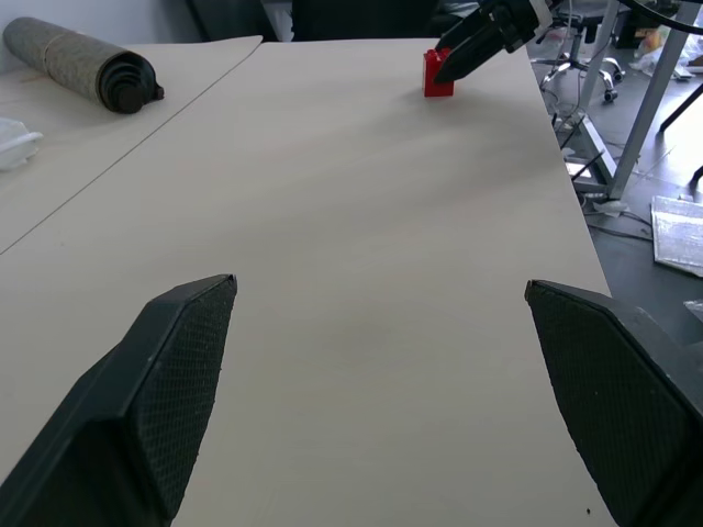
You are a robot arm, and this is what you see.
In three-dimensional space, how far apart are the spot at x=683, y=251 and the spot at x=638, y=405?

As the crow flies, the spot at x=683, y=251 to the spot at x=638, y=405 is 1.479 m.

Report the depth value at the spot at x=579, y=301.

The camera is separated from the spot at x=579, y=301 by 0.080 m.

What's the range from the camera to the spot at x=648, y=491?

The distance from the camera to the spot at x=648, y=491 comes out to 0.062 m.

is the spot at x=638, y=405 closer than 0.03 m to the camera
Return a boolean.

False

